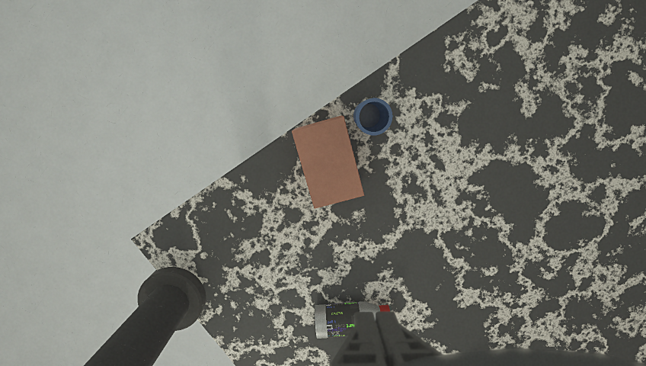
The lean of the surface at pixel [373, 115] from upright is 90°.
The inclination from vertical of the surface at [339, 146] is 90°.
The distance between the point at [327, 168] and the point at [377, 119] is 3.8 inches.
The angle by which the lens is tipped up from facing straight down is 12°.
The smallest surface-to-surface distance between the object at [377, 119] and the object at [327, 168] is 0.5 inches.
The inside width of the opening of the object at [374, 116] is 1.3 inches.
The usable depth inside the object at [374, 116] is 2.2 inches.
